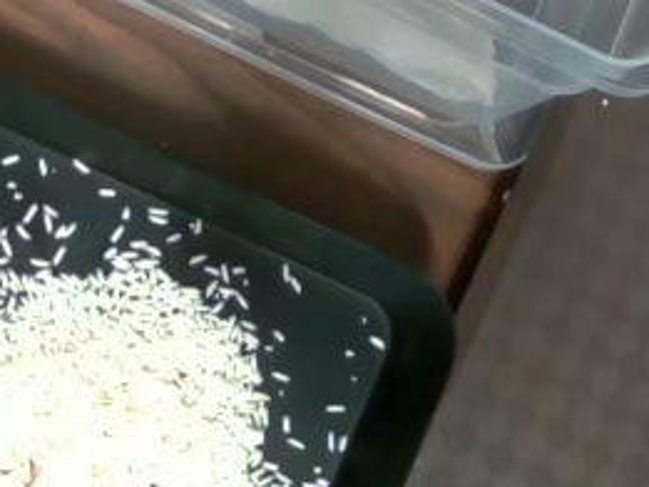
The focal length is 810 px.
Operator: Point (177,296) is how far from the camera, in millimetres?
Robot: 285
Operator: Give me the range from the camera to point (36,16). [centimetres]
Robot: 29
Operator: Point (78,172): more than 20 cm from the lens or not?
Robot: yes
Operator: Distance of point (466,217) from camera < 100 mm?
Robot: no
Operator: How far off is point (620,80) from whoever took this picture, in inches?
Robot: 9
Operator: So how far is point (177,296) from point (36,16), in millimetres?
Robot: 112
